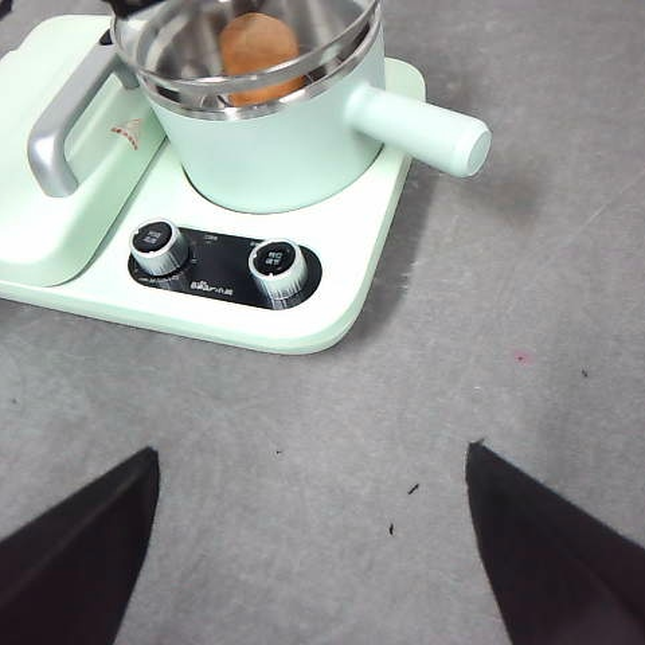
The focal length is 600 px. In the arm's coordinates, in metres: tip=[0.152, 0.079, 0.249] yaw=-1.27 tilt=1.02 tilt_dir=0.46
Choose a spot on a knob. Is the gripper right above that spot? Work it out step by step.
Knob: pixel (277, 262)
Going straight down, the gripper lands at: (424, 643)
Error right in the picture ≈ -0.059 m
Error up in the picture ≈ 0.192 m
Picture right, in the arm's axes = (cos(yaw), sin(yaw)) = (cos(-1.27), sin(-1.27)) = (0.296, -0.955)
Picture up, in the arm's axes = (-sin(yaw), cos(yaw)) = (0.955, 0.296)
Move = error right × picture right + error up × picture up = -0.059 × (0.296, -0.955) + 0.192 × (0.955, 0.296) = (0.166, 0.113) m
New position = tip + move = (0.152, 0.079) + (0.166, 0.113) = (0.318, 0.192) m
Length of the move = √(0.166² + 0.113²) = 0.201 m
Lined up (within 0.02 m)? 0.201 ≥ 0.02, so no
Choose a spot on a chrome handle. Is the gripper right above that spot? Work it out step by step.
Chrome handle: pixel (47, 160)
Going straight down, the gripper lands at: (424, 643)
Error right in the picture ≈ -0.196 m
Error up in the picture ≈ 0.259 m
Picture right, in the arm's axes = (cos(yaw), sin(yaw)) = (cos(-1.27), sin(-1.27)) = (0.296, -0.955)
Picture up, in the arm's axes = (-sin(yaw), cos(yaw)) = (0.955, 0.296)
Move = error right × picture right + error up × picture up = -0.196 × (0.296, -0.955) + 0.259 × (0.955, 0.296) = (0.189, 0.264) m
New position = tip + move = (0.152, 0.079) + (0.189, 0.264) = (0.341, 0.343) m
Length of the move = √(0.189² + 0.264²) = 0.325 m
Lined up (within 0.02 m)? 0.325 ≥ 0.02, so no
